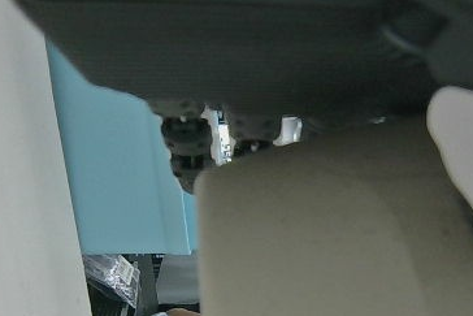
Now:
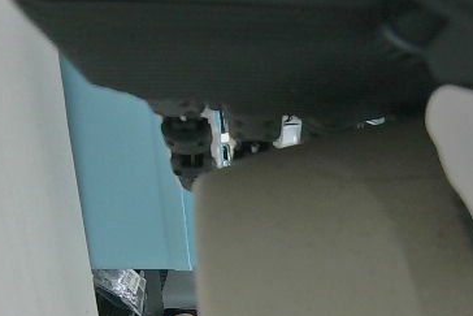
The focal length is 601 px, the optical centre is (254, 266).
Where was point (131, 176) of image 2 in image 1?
[123, 153]
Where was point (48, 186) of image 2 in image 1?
[32, 162]
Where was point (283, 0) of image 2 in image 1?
on the gripper
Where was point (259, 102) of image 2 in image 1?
on the gripper
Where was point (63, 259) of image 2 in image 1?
[49, 243]
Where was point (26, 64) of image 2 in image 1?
[4, 25]
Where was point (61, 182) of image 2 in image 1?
[46, 159]
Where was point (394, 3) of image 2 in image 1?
on the gripper
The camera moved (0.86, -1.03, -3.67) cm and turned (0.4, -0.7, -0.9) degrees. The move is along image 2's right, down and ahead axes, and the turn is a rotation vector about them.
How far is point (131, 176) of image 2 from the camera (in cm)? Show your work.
Same point in image 1: (123, 153)
Lens distortion: small
Without the rotation = (123, 153) rotated by (-0.4, 0.7, 0.9) degrees = (133, 156)
Parallax in y = 156 − 176 = -20 px
Pixels from centre = 156 − 266 = -110 px
Depth = (focal length × move down − pixels from centre × move ahead) ÷ parallax = (601 × (-1.03) − (-110) × (-3.67)) ÷ (-20) = (-619.03 − 403.7) ÷ (-20) = -1022.73 ÷ (-20) = 51.1 cm
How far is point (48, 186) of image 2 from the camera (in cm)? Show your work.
Same point in image 1: (32, 162)
Lens distortion: small
Without the rotation = (32, 162) rotated by (-0.4, 0.7, 0.9) degrees = (42, 163)
Parallax in y = 163 − 186 = -23 px
Pixels from centre = 163 − 266 = -103 px
Depth = (focal length × move down − pixels from centre × move ahead) ÷ parallax = (601 × (-1.03) − (-103) × (-3.67)) ÷ (-23) = (-619.03 − 378.01) ÷ (-23) = -997.04 ÷ (-23) = 43.3 cm
